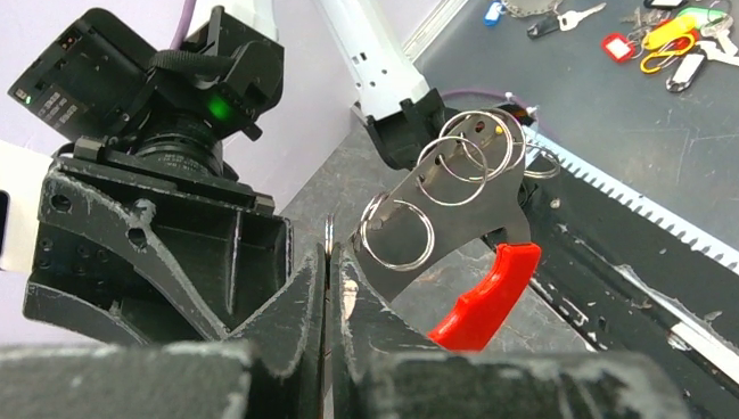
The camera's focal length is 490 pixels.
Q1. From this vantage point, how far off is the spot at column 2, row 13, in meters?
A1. 0.577

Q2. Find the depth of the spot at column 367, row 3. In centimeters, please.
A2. 48.2

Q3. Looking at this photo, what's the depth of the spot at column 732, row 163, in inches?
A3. 17.1

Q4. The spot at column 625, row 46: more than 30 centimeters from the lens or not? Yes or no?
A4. Yes.

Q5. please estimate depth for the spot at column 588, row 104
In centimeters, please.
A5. 55.4

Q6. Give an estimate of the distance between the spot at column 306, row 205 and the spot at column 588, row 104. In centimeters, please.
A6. 45.1

